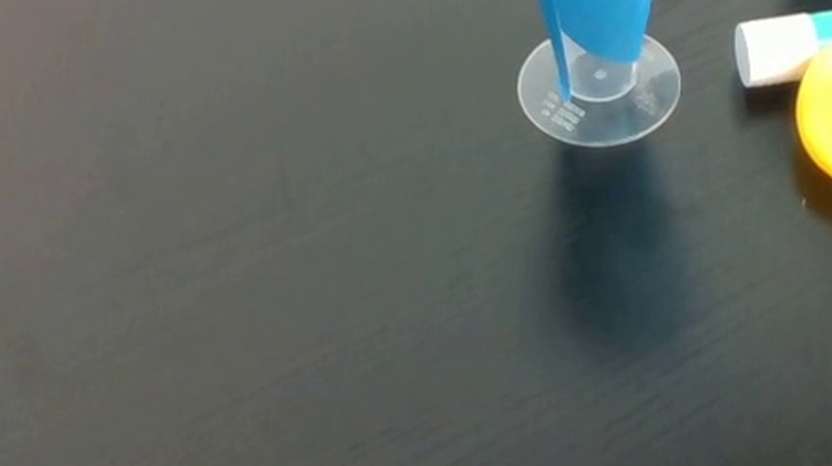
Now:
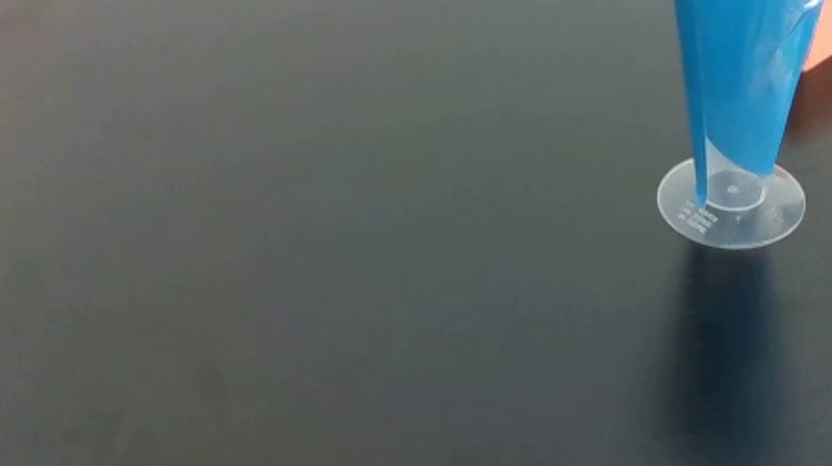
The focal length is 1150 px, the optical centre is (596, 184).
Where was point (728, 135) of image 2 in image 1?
[586, 30]
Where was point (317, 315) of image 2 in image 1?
[151, 283]
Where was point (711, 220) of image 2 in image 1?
[578, 115]
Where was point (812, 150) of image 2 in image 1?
[686, 9]
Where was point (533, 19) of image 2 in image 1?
out of view
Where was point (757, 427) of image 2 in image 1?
[641, 362]
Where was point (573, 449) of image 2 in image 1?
[447, 415]
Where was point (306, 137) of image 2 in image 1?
[115, 54]
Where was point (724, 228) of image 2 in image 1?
[594, 122]
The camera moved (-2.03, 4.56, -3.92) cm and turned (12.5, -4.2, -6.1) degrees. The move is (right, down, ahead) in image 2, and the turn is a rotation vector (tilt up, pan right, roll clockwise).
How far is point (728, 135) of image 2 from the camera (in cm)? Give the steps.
Match in image 1: (586, 30)
Lens distortion: small
With the camera's turn undone = (586, 30) rotated by (-12.5, 4.2, 6.1) degrees = (673, 286)
Disparity in y = 286 - 135 = 151 px
Pixels from centre = 286 - 184 = 102 px
Depth = (focal length · move down - pixels from centre · move ahead) / disparity = (1150 · 4.56 - 102 · (-3.92)) / 151 = (5244 - (-399.84)) / 151 = 5643.84 / 151 = 37.4 cm
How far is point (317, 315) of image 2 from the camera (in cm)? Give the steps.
Match in image 1: (151, 283)
Lens distortion: small
With the camera's turn undone = (151, 283) rotated by (-12.5, 4.2, 6.1) degrees = (209, 493)
Disparity in y = 493 - 315 = 178 px
Pixels from centre = 493 - 184 = 309 px
Depth = (focal length · move down - pixels from centre · move ahead) / disparity = (1150 · 4.56 - 309 · (-3.92)) / 178 = (5244 - (-1211.28)) / 178 = 6455.28 / 178 = 36.3 cm
